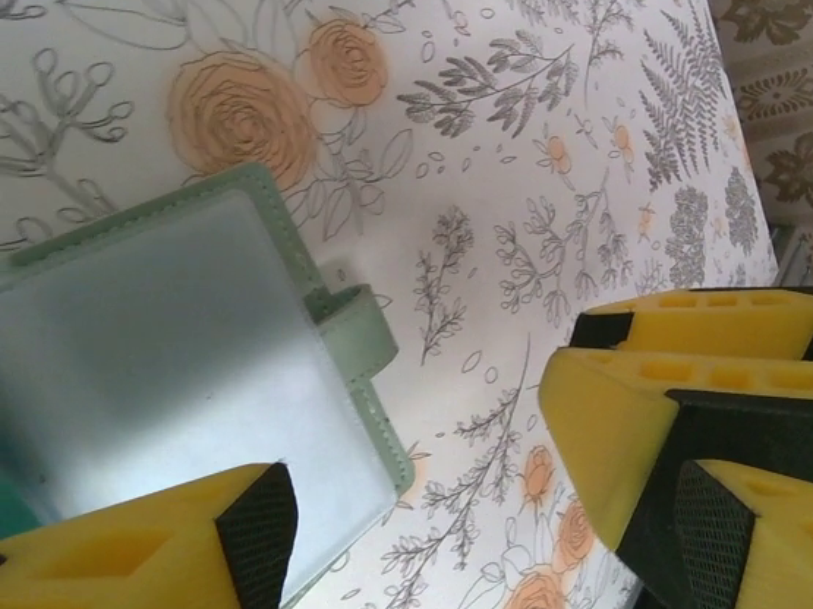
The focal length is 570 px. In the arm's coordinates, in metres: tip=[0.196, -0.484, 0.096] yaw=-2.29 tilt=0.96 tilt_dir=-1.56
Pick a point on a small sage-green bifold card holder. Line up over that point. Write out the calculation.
Small sage-green bifold card holder: at (180, 346)
Where the gripper would land: (281, 446)
Gap right in the image: about -0.025 m
Gap up in the image: about 0.025 m
Image right, in the arm's axes = (cos(yaw), sin(yaw)) = (cos(-2.29), sin(-2.29)) = (-0.659, -0.752)
Image up, in the arm's axes = (-sin(yaw), cos(yaw)) = (0.752, -0.659)
Move = gap right * image right + gap up * image up = -0.025 * (-0.659, -0.752) + 0.025 * (0.752, -0.659) = (0.035, 0.002) m
New position = tip + move = (0.196, -0.484) + (0.035, 0.002) = (0.231, -0.482) m
Length of the move = sqrt(0.035^2 + 0.002^2) = 0.035 m
Lined up to begin with (within 0.02 m)? 0.035 >= 0.02, so no
